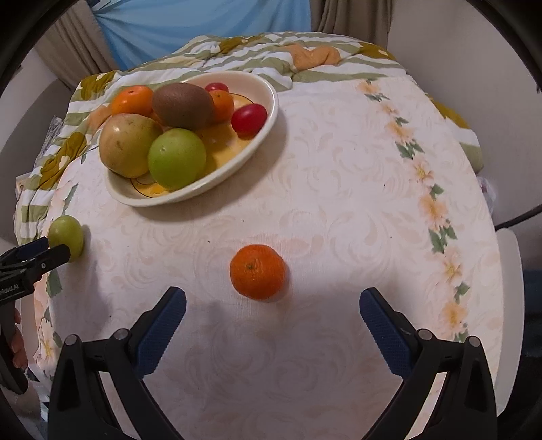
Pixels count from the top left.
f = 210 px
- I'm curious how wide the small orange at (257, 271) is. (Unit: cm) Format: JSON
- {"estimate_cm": 3.6}
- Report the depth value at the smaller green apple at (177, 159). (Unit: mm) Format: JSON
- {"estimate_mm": 143}
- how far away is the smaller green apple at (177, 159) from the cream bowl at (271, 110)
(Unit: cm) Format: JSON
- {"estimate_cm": 9.2}
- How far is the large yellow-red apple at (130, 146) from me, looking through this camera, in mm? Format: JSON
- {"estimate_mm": 139}
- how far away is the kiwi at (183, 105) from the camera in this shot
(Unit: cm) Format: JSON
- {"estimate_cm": 13.6}
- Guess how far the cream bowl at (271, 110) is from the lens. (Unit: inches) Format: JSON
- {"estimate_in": 6.4}
